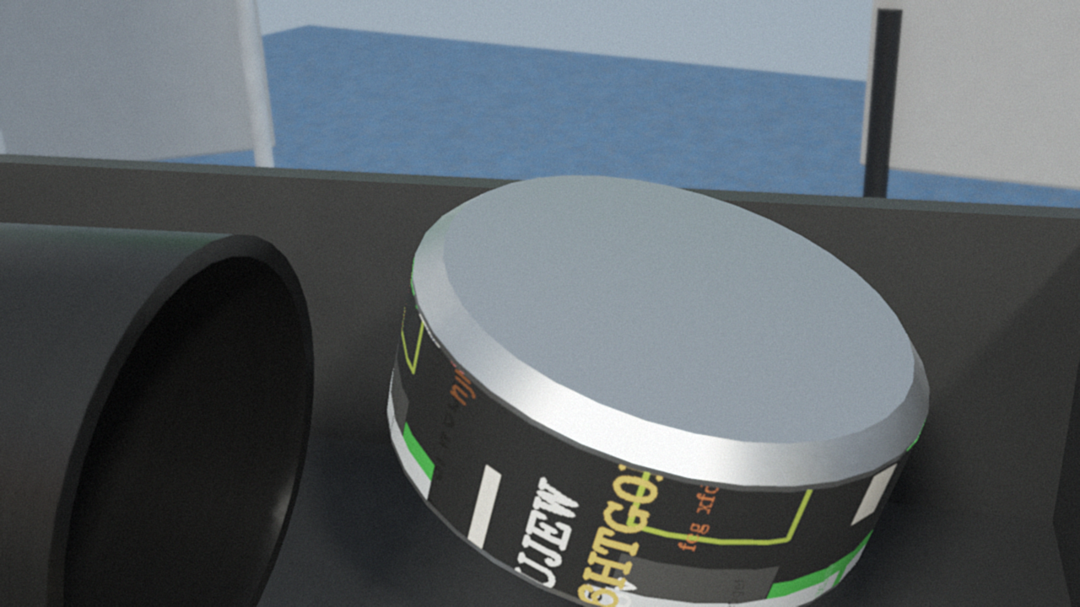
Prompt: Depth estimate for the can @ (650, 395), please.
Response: around 159 millimeters

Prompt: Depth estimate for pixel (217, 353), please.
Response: around 189 millimeters

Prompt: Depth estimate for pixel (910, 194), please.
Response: around 3262 millimeters

